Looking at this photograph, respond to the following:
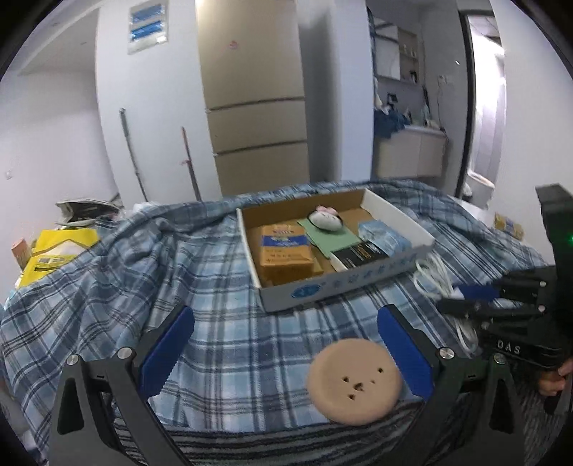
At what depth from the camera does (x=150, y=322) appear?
0.698 feet

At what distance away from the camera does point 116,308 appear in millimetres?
224

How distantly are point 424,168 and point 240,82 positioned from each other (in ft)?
5.059

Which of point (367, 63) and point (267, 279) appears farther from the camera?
point (367, 63)

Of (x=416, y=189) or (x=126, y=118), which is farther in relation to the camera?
(x=126, y=118)

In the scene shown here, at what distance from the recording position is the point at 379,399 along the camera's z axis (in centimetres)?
12.5

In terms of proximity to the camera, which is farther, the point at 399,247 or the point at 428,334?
the point at 399,247

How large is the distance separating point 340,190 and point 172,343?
442 mm

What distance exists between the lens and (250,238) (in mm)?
344

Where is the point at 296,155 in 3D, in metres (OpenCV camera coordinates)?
(0.058, -0.489, 1.180)

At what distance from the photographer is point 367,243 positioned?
0.283 meters

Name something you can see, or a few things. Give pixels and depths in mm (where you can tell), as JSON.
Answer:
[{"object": "fridge", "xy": [254, 96], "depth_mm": 944}, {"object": "yellow bag", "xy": [57, 251]}, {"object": "round tan cushion", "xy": [354, 381], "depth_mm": 143}, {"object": "cable", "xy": [434, 277]}, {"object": "green card", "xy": [330, 238], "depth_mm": 325}, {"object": "small white plush", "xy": [324, 218], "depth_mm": 322}]

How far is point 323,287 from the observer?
0.734 ft

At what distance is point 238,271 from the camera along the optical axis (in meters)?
0.291

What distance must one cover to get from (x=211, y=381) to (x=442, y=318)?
0.829ft

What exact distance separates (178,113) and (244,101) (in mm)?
686

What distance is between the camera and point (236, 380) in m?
0.167

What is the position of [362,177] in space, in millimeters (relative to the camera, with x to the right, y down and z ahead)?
(538, -454, 1439)
